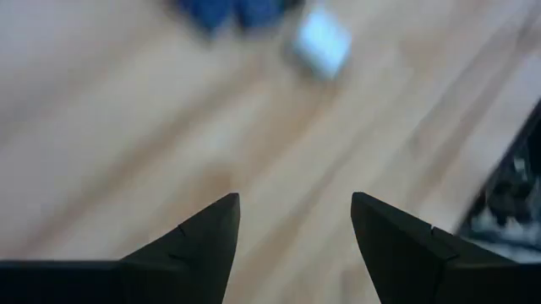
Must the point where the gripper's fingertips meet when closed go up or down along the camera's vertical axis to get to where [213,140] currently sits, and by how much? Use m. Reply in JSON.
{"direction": "up", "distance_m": 0.030}

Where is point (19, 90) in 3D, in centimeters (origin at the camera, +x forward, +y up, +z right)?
(17.2, 4.1, -16.1)

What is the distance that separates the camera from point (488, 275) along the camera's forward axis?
48 mm

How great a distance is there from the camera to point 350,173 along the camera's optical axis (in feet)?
0.904

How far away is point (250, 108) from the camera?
0.234 metres

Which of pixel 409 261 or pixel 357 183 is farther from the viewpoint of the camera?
pixel 357 183

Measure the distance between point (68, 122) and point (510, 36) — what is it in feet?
1.786

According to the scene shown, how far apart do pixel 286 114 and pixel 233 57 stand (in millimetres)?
66

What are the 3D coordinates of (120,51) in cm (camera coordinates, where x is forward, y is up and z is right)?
(19.5, 7.4, -10.9)

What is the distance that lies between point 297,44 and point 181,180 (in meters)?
0.144

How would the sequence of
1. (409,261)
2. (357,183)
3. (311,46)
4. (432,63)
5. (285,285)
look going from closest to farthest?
(409,261) → (311,46) → (285,285) → (357,183) → (432,63)

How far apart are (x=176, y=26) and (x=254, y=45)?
64 mm

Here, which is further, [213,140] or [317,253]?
[317,253]

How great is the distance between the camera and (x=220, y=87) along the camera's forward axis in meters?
0.224

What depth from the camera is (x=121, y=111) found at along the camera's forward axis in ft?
0.640

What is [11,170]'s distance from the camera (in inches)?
6.73

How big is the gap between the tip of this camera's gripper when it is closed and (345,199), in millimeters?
177

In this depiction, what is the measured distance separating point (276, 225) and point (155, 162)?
0.377ft

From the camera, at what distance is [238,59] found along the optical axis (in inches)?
9.04

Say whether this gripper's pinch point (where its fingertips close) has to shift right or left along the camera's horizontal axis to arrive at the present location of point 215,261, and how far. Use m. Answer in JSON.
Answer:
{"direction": "left", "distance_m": 0.026}

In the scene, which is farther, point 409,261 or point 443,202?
point 443,202

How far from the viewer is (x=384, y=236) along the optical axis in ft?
0.268

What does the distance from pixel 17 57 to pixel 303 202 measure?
232 millimetres

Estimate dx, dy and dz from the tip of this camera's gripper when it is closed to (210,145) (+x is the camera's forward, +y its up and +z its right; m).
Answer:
(0.111, 0.026, -0.061)

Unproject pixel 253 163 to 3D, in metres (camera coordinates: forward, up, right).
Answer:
(0.235, -0.008, -0.017)

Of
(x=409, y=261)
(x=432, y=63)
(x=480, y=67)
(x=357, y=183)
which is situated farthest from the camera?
(x=480, y=67)

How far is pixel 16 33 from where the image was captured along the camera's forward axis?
6.76 inches
